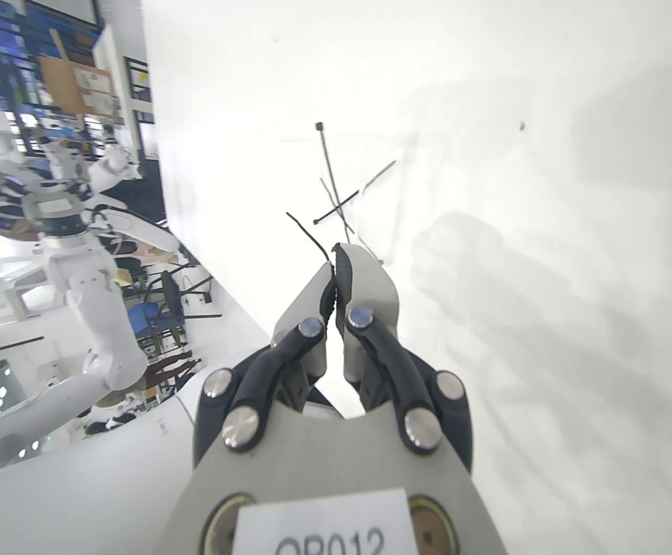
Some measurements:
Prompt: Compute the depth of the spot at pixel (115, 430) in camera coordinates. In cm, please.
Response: 44.1 centimeters.

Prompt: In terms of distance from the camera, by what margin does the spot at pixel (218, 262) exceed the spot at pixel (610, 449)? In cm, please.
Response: 34.8 centimeters.

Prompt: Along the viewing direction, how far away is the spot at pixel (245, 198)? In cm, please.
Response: 33.8 centimeters.

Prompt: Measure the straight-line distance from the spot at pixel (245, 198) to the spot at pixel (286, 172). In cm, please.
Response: 11.0 centimeters.

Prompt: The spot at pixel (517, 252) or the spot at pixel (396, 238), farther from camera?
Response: The spot at pixel (396, 238).

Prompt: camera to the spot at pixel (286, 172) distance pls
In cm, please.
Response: 26.0 centimeters.

